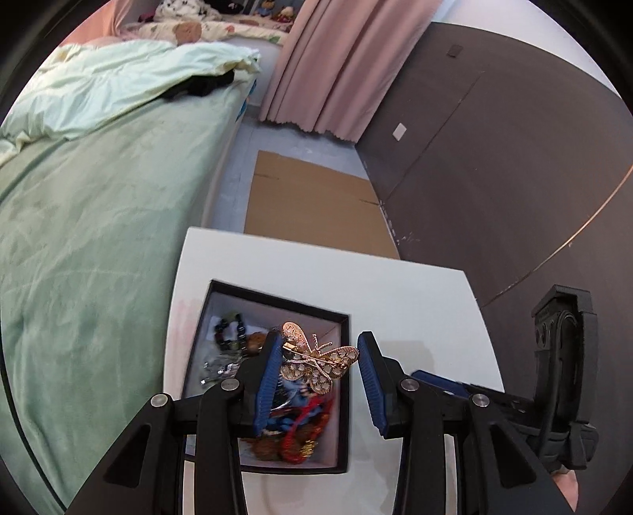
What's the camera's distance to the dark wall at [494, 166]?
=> 24.6 inches
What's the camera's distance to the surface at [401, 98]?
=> 43.7 inches
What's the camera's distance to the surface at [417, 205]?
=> 39.6 inches
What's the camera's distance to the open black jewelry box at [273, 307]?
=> 6.8 inches
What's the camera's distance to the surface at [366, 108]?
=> 51.3 inches
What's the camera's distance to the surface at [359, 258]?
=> 12.1 inches
